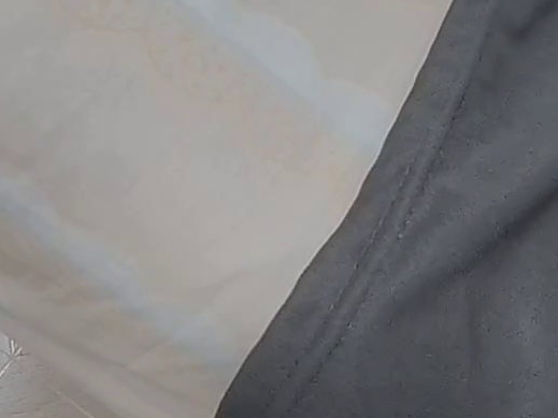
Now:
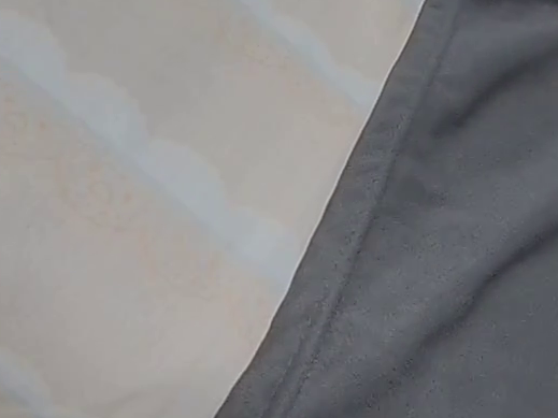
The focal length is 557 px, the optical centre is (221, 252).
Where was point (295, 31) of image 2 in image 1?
out of view
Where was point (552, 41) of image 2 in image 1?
out of view
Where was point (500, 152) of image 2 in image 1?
out of view
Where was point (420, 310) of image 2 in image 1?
[522, 190]
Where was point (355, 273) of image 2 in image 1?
[456, 149]
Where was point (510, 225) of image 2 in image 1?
out of view
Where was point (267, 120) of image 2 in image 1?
out of view
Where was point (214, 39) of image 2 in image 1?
out of view
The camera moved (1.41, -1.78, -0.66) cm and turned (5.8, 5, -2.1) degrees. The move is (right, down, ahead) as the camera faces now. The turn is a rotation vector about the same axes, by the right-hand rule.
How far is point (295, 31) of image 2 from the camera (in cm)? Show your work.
In image 1: out of view, so can't triangulate
Estimated depth ≈ 18.9 cm
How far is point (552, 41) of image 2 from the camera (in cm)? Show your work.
In image 1: out of view, so can't triangulate
Estimated depth ≈ 25.2 cm
